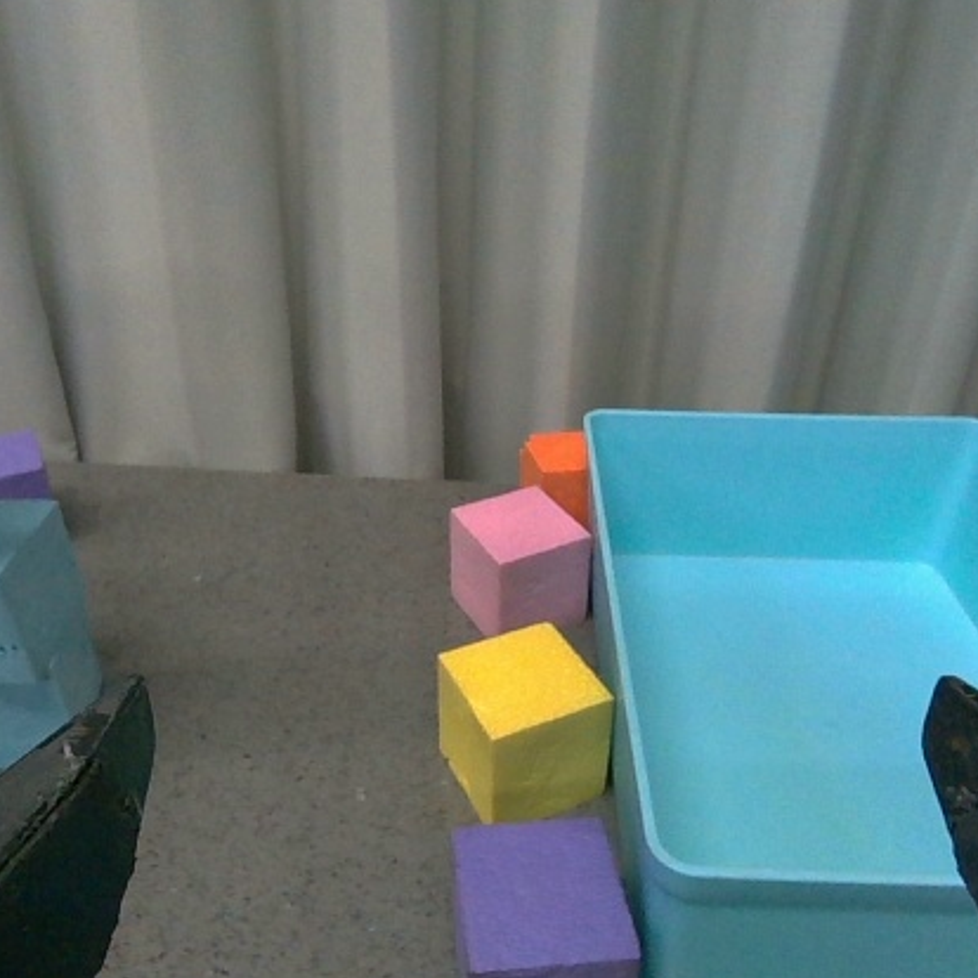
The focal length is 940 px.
Please tell me the depth of the purple cube at pixel x=549, y=950 as seen from the camera. Measure in m.

That's 0.312 m.

The purple cube at pixel x=549, y=950, left or right of the fingertips, and how much (m)?

Probably 0.027 m right.

How much higher or lower than the tool line is the purple cube at pixel x=549, y=950, as seen by the wrist camera (m)?

Nudge it 0.219 m down.

